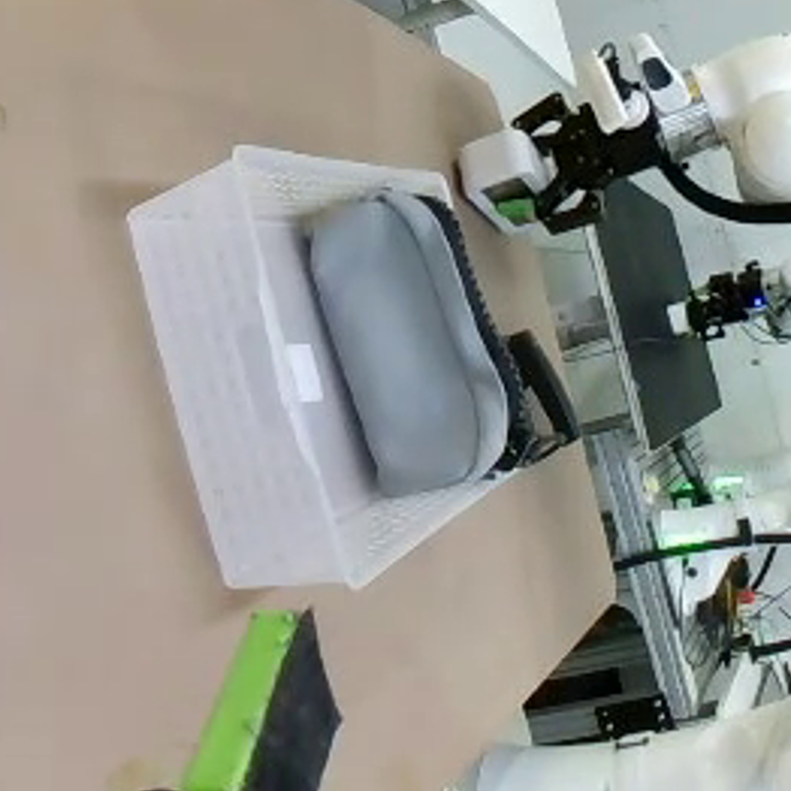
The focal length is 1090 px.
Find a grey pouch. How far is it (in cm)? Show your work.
Position in the image: (400, 336)
Edges: (390, 194), (483, 474)
Size in pixels = sqrt((483 - 390)^2 + (474 - 194)^2) = 295 px
True size ≈ 18.3 cm
Depth = focal length * true size / size in pixels = 1090 * 18.3 / 295 = 67.6 cm
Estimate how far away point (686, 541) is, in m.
2.071
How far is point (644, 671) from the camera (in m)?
2.101
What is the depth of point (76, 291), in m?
0.469
